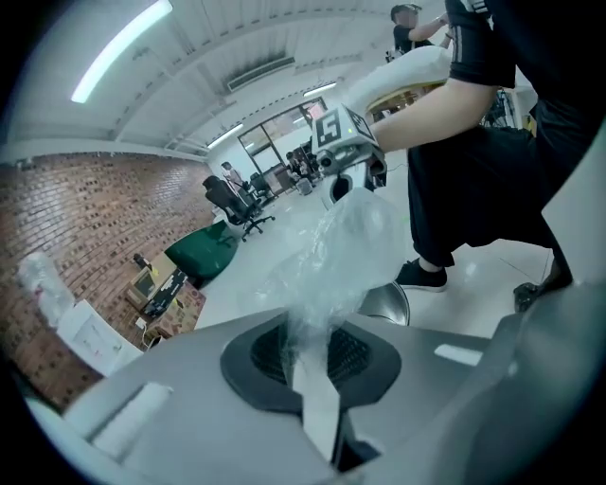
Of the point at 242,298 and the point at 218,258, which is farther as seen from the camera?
the point at 218,258

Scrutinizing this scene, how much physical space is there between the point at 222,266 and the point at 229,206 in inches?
35.39

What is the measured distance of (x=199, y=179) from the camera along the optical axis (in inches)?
124.22

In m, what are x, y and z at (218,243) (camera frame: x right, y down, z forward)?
(-1.231, 0.085, 1.832)

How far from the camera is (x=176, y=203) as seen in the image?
2049 millimetres

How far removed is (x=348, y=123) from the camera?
0.160 metres

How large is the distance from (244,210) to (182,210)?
1.353m

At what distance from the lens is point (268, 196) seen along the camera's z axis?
4743 mm

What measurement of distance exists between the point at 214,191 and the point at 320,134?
2.198 meters

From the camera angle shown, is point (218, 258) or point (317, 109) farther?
point (317, 109)

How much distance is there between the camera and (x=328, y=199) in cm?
23.4

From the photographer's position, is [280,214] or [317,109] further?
[317,109]

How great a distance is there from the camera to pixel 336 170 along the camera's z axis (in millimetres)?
221

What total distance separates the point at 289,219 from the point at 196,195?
8.080 feet

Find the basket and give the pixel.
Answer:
(383, 304)

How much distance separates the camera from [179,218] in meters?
1.988

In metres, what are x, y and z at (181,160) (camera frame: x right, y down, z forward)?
(-3.082, -1.926, 2.611)

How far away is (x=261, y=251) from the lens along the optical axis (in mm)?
1620
